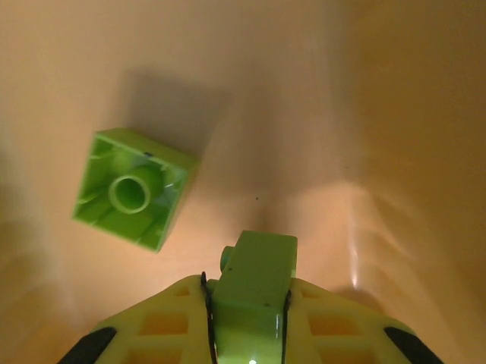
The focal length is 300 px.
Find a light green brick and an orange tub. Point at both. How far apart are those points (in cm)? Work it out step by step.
Light green brick: pixel (257, 265), depth ≈ 8.5 cm
Orange tub: pixel (364, 114), depth ≈ 10.5 cm
Offset in the image plane ≈ 6.2 cm
Depth offset = 10.5 − 8.5 = 2.0 cm
Straight-line distance = √(offset in the image plane² + depth offset²) = √(6.2² + 2.0²) = 6.5 cm
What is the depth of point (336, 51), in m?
0.104
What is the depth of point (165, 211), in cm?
11.3
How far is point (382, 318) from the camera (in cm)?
6.5
